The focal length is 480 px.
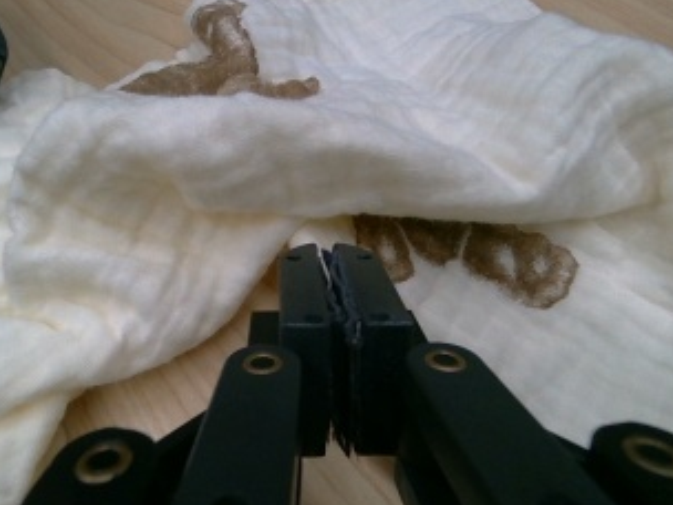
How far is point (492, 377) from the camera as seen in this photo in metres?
0.07

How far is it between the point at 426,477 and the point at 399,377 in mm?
14

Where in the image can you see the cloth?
[348,151]

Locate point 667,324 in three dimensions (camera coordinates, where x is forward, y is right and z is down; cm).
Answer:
(13.0, 8.3, 1.8)

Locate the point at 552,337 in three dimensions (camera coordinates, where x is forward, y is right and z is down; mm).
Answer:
(127, 54, 21)

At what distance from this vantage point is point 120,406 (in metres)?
0.11

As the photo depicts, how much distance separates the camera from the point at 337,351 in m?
0.08

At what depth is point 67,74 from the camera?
0.17 m

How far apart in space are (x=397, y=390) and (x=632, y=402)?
76 mm

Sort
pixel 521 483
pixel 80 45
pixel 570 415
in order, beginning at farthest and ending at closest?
pixel 80 45 > pixel 570 415 > pixel 521 483

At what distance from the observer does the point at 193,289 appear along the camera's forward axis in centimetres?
12.0

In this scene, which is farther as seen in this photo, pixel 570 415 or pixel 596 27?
pixel 596 27

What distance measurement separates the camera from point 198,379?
11.8cm

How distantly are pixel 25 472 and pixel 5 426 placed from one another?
0.042ft

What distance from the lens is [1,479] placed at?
0.10 m

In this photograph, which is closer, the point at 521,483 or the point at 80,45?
the point at 521,483

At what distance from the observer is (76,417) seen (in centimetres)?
11.3
